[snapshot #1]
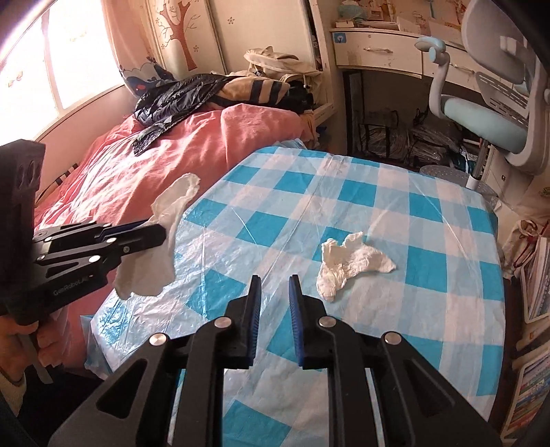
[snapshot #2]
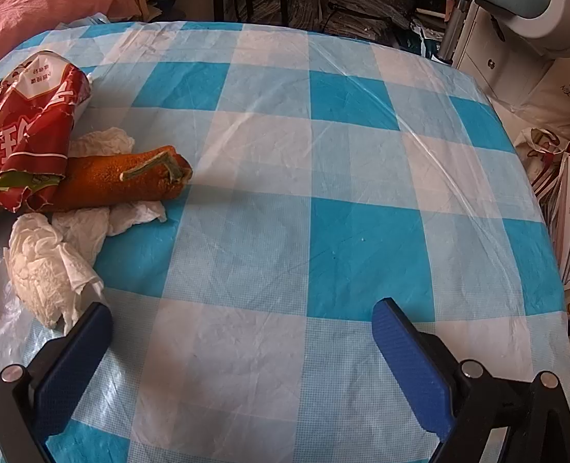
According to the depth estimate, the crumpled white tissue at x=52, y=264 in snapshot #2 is 9cm from the camera.
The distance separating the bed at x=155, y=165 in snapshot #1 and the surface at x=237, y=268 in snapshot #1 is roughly 33cm.
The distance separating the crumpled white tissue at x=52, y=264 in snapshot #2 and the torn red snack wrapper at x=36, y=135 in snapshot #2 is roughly 6cm.
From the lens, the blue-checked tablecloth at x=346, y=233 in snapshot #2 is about 14cm away.
